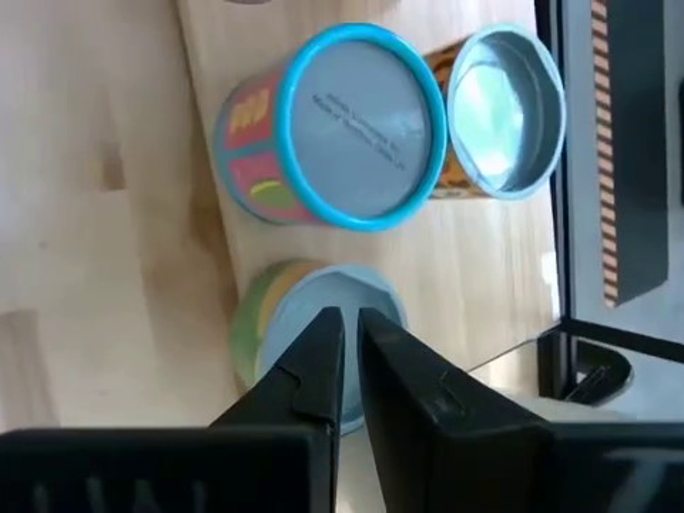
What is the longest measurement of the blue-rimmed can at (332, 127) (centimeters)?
8.3 cm.
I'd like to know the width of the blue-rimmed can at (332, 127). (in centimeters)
5.8 cm.
